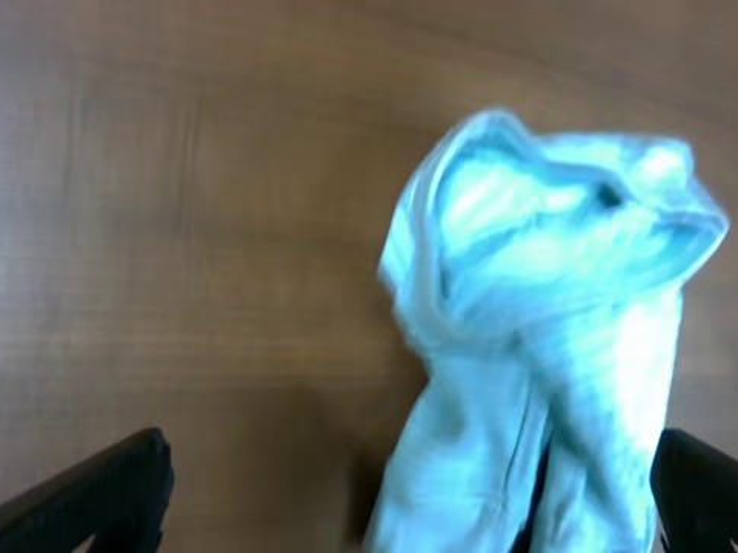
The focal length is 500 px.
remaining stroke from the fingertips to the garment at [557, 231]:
16 cm
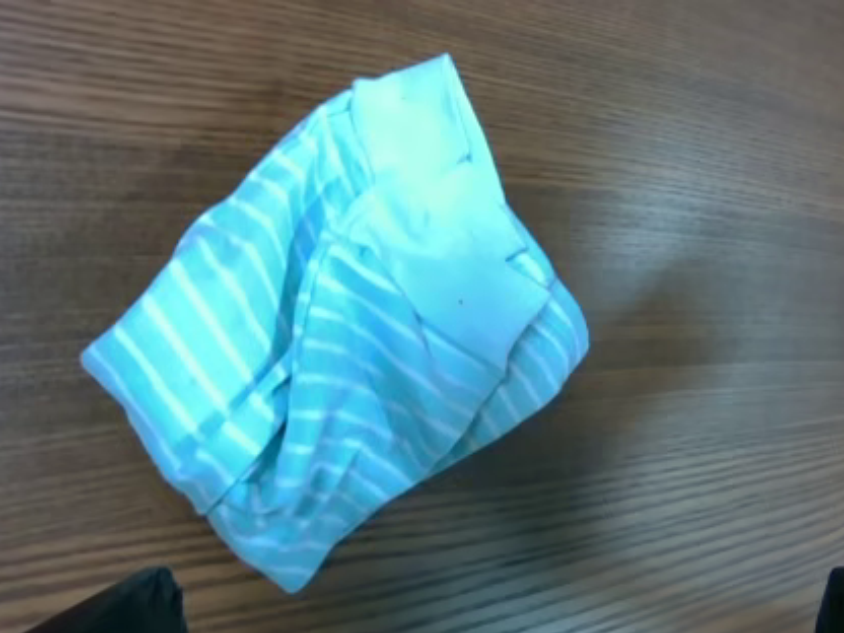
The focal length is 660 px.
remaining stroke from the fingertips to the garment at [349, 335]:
11 cm
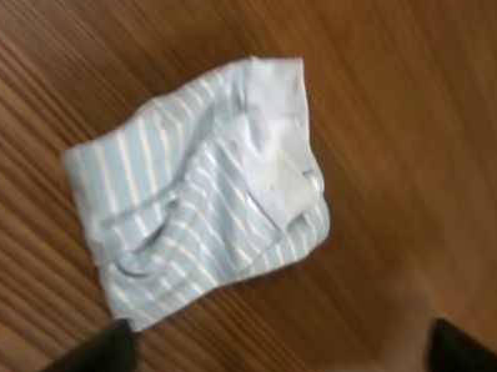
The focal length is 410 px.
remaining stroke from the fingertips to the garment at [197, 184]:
12 cm
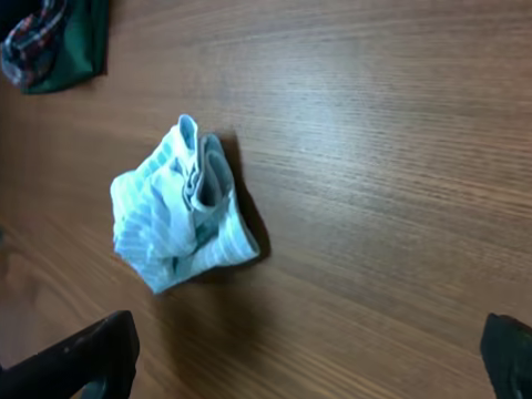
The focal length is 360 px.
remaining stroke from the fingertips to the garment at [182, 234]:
19 cm
